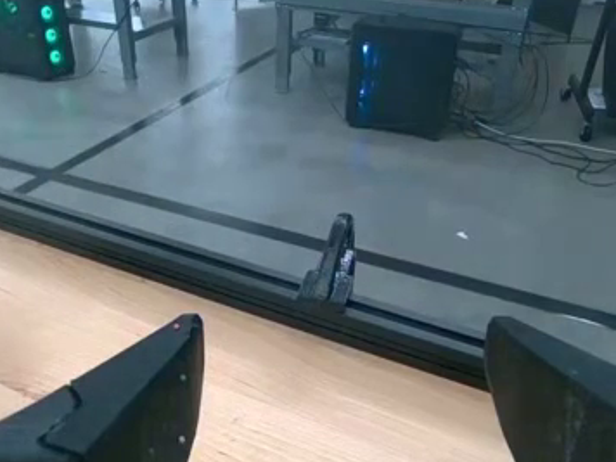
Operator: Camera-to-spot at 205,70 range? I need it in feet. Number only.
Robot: 10.8
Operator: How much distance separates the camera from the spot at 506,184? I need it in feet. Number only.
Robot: 7.4
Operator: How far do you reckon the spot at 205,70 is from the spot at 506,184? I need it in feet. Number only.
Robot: 6.2
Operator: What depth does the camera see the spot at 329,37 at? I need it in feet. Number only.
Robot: 10.4
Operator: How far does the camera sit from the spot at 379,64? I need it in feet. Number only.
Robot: 8.1
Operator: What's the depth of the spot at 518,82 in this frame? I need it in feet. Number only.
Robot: 10.3
